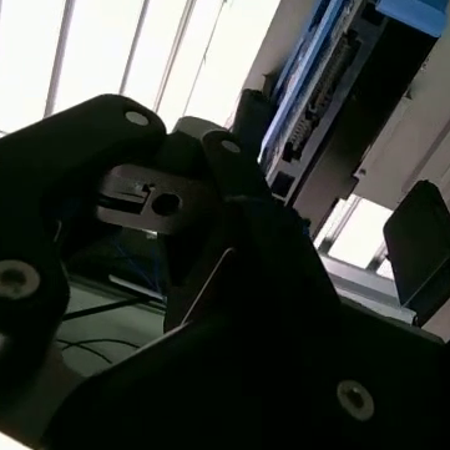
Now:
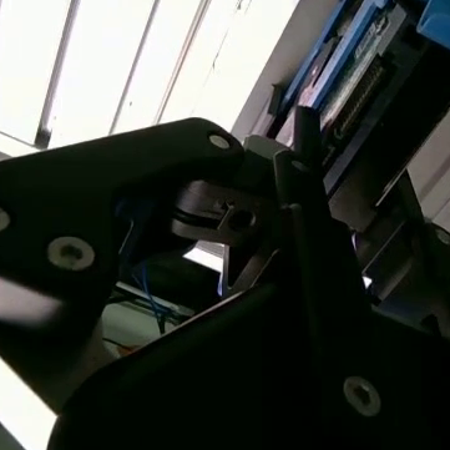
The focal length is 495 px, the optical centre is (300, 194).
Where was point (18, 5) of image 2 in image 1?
[16, 11]
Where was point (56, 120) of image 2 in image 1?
hidden
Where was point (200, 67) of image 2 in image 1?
[192, 61]
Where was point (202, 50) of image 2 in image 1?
[193, 44]
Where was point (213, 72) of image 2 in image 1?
[205, 65]
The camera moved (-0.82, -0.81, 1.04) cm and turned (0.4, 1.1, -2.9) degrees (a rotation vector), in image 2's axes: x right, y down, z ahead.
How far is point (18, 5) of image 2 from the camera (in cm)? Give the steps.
Match in image 1: (16, 11)
Lens distortion: small
Corrected for the turn = (16, 11) rotated by (-0.4, -1.1, 2.9) degrees = (14, -2)
Disparity in y = -2 − 5 = -7 px, too small to triangulate
Estimated depth ≈ 26.1 cm
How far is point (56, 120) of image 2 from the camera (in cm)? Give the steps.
Match in image 1: hidden, so can't triangulate
Estimated depth ≈ 29.7 cm
